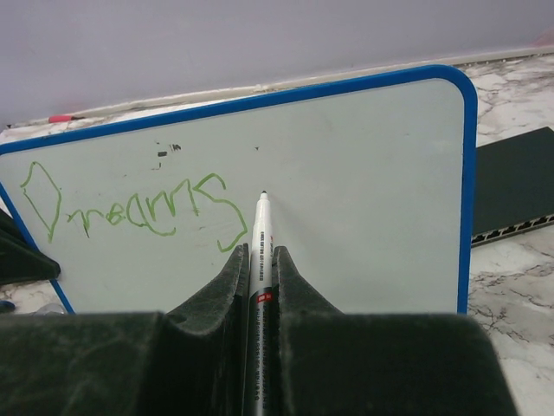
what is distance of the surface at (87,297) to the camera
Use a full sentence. From the lens, the surface at (87,297) is about 0.266 m away.
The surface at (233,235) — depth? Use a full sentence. The camera is separated from the surface at (233,235) by 0.217 m.
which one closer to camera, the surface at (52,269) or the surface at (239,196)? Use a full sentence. Weighing the surface at (52,269) against the surface at (239,196) for camera distance, the nearer is the surface at (239,196).
